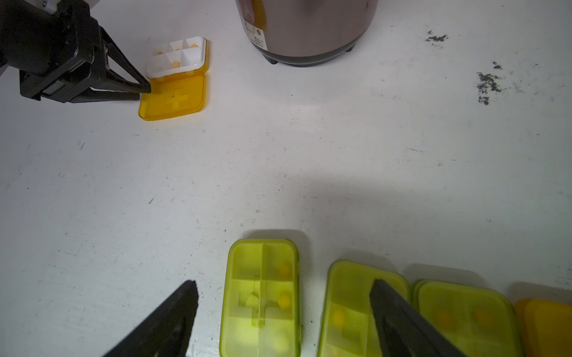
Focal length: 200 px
**Relative to where the hand is now, is the open pillbox at pixel (176,56) left or right? Reply in plain English.**
Relative to my fingers, the open pillbox at pixel (176,56) is on my left.

**So how far away from us is the open pillbox at pixel (176,56) in this picture? Reply in plain English.**
The depth of the open pillbox at pixel (176,56) is 31.0 centimetres.

